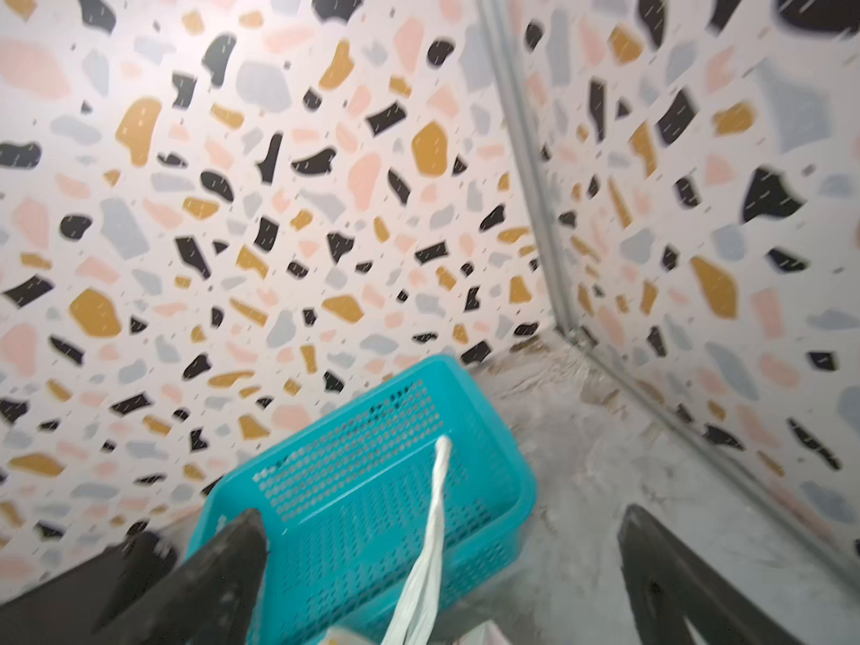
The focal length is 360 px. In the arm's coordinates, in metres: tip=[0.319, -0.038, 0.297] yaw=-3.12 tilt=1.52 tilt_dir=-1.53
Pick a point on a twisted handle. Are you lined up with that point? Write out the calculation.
Twisted handle: pixel (431, 536)
Where the gripper would land if lowered straight down: below the image
Offset right in the image ≈ -0.071 m
Offset up in the image ≈ 0.100 m
Image right, in the arm's axes = (cos(yaw), sin(yaw)) = (cos(-3.12), sin(-3.12)) = (-1.000, -0.022)
Image up, in the arm's axes = (-sin(yaw), cos(yaw)) = (0.022, -1.000)
Move = offset right × image right + offset up × image up = -0.071 × (-1.000, -0.022) + 0.100 × (0.022, -1.000) = (0.073, -0.098) m
New position = tip + move = (0.319, -0.038) + (0.073, -0.098) = (0.392, -0.136) m
Length of the move = √(0.073² + (-0.098)²) = 0.122 m
Lined up (within 0.02 m)? 0.122 ≥ 0.02, so no
